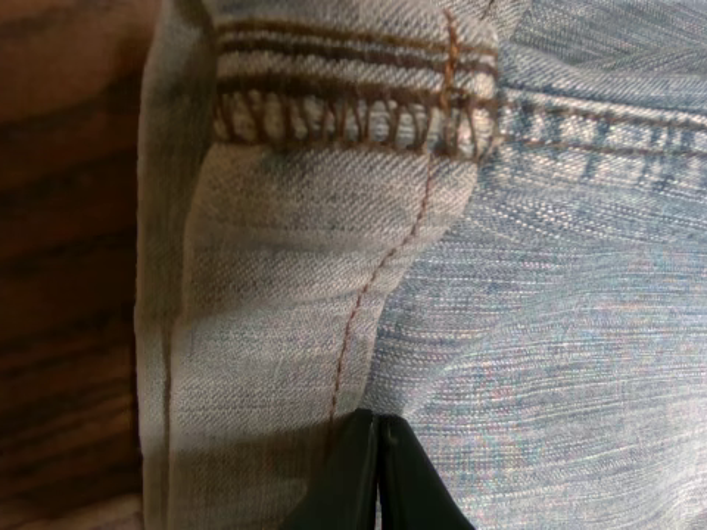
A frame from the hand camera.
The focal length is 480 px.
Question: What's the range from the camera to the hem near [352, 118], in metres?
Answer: About 0.079 m

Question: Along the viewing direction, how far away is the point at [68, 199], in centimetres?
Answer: About 7.7 cm

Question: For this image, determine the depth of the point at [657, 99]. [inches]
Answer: About 3.9 in

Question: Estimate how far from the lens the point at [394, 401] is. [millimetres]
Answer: About 100 mm

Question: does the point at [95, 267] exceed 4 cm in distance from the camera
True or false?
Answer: True

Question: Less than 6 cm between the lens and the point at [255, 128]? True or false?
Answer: False

